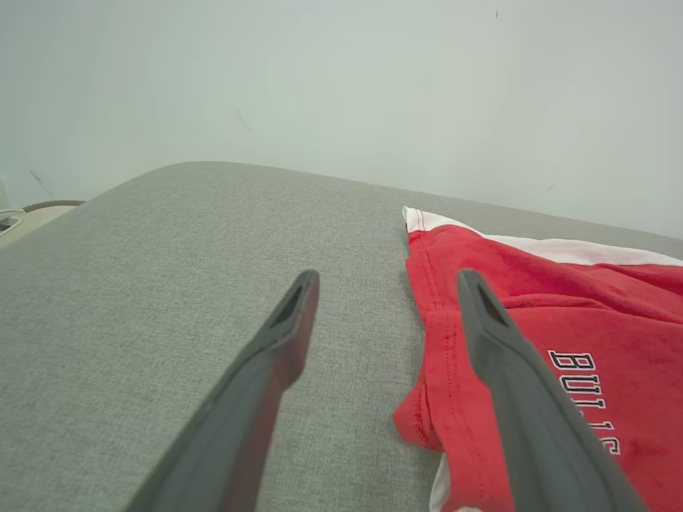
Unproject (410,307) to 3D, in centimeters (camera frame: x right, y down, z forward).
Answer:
(4.8, 3.6, 24.3)

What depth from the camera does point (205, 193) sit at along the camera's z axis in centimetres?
38.1

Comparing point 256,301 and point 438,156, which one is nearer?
point 256,301

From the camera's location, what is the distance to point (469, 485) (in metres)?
0.134

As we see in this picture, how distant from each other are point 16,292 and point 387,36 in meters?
0.523

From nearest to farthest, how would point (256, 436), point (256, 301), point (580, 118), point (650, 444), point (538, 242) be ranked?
point (256, 436) < point (650, 444) < point (256, 301) < point (538, 242) < point (580, 118)

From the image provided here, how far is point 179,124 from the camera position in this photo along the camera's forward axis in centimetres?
62.1

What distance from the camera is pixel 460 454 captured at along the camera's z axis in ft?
0.468

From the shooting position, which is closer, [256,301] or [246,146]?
[256,301]

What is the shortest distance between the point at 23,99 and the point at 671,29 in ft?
3.535

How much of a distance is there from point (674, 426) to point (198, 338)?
0.886 feet

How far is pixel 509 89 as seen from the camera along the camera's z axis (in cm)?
51.0

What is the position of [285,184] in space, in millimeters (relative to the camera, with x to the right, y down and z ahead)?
(-66, -85, 419)

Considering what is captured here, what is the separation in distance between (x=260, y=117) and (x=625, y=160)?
0.626m

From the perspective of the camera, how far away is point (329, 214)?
352 mm

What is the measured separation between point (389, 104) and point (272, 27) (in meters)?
0.211

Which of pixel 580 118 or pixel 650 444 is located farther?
pixel 580 118

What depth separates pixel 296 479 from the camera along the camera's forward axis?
0.162 m

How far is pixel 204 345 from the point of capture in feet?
0.702

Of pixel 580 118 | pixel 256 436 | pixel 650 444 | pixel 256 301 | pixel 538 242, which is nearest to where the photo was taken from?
pixel 256 436

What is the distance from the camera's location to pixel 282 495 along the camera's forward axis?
0.157 metres

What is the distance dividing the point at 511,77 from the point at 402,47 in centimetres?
17.6

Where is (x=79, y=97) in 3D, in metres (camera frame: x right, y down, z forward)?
(-0.456, -0.276, 0.628)
